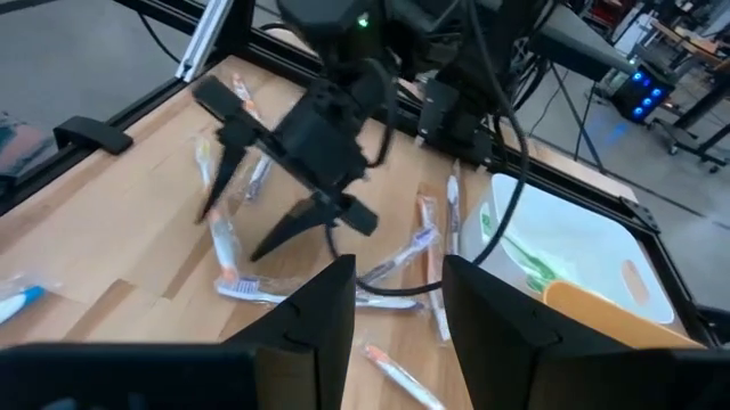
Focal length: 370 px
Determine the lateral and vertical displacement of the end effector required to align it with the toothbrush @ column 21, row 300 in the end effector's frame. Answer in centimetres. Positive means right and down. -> (-23.6, 8.6)
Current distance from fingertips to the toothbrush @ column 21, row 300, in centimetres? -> 27.3
